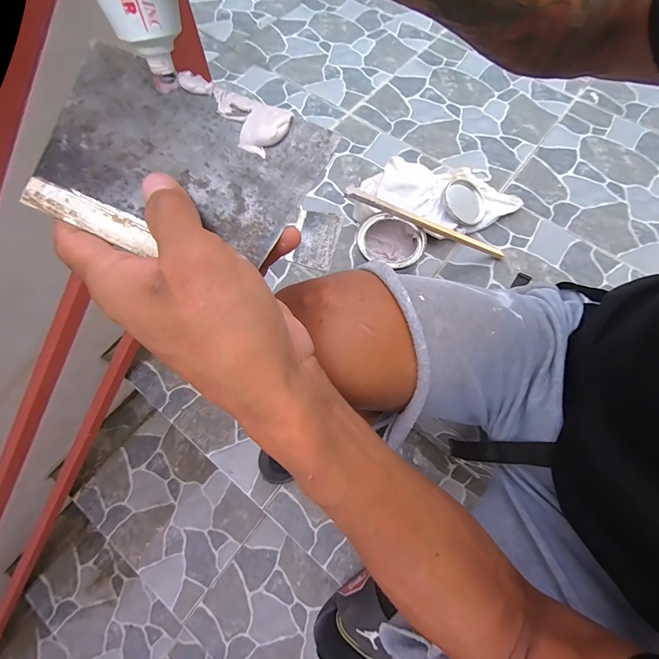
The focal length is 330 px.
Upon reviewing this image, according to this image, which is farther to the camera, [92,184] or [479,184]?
[479,184]

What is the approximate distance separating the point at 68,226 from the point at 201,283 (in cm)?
9.1

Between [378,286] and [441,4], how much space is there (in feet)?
0.582

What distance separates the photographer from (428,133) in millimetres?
753

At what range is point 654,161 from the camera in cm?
73.3

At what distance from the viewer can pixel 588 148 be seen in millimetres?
745

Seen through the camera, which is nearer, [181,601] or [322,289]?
[322,289]

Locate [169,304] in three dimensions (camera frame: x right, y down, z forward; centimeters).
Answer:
(-6.0, -0.9, 12.5)

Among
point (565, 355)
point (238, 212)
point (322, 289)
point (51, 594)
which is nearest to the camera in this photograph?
point (238, 212)

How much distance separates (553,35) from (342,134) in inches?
22.70

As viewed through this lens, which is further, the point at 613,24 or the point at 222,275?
the point at 613,24

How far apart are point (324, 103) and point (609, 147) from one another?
2.140 feet

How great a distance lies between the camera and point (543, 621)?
0.199m

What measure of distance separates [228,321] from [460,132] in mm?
841

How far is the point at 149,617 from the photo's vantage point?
2.745 feet

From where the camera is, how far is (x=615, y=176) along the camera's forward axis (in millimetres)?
714

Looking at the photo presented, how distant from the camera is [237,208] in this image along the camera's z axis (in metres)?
0.159

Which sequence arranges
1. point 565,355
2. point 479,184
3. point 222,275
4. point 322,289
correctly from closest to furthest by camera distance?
point 222,275 → point 322,289 → point 565,355 → point 479,184

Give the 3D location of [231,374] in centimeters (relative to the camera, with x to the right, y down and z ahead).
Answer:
(-3.7, 1.7, 12.8)

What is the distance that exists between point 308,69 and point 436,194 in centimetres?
51.3

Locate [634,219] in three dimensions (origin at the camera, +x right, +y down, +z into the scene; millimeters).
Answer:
(616, -222, 672)

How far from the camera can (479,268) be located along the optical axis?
0.626 m

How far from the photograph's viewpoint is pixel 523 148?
74.3 cm
